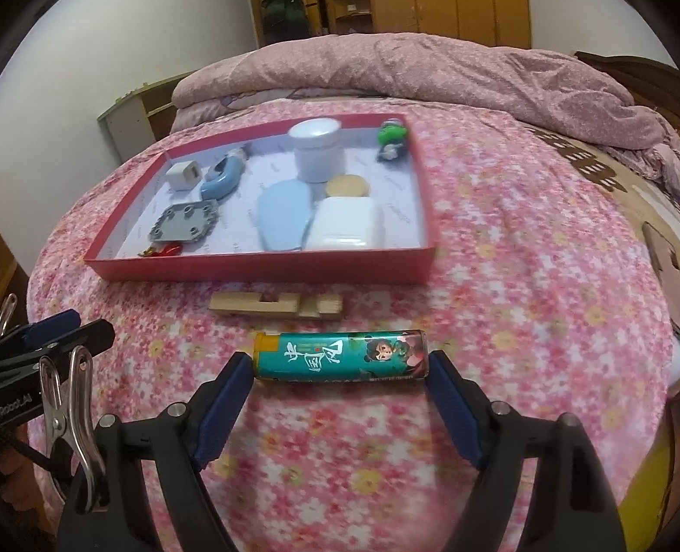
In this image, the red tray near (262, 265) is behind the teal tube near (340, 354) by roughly 2.3 cm.
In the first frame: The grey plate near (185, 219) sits 19.9 cm from the camera.
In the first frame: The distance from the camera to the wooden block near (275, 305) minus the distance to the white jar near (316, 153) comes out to -4.8 cm.
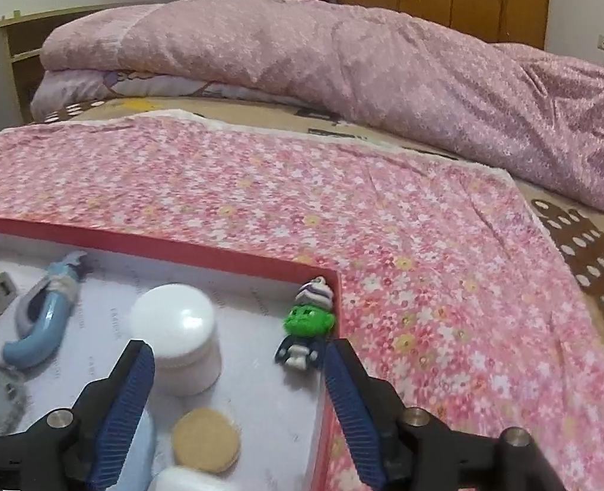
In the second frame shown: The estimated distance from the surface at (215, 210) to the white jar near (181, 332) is 15.9 cm.
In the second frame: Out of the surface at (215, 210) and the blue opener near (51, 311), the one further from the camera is the surface at (215, 210).
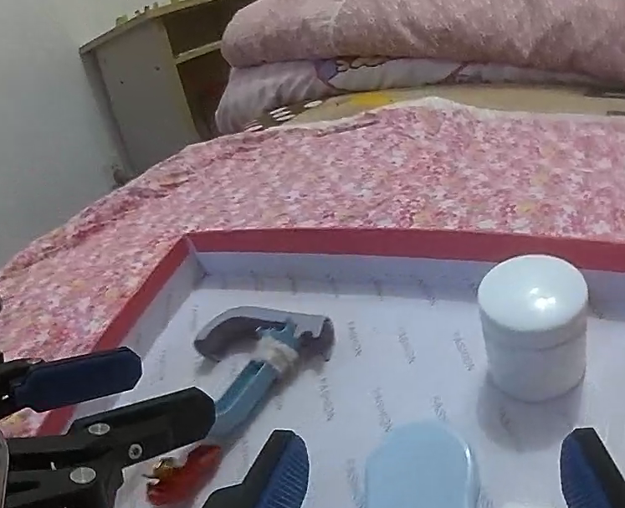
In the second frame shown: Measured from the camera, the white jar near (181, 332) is 14.6 cm away.
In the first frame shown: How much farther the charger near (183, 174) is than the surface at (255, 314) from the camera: 7.8 cm.
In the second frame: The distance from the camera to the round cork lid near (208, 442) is 14.1 cm.
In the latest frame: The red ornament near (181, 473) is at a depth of 20.5 cm.
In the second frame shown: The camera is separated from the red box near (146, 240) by 20.2 cm.
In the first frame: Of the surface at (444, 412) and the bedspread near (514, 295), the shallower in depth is the surface at (444, 412).
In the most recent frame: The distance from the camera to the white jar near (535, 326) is 15.8 cm.
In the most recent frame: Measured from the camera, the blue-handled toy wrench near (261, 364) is 23.3 cm away.
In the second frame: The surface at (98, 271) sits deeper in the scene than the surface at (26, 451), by 16.4 cm.
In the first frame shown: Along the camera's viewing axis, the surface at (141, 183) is 22.5 cm out.
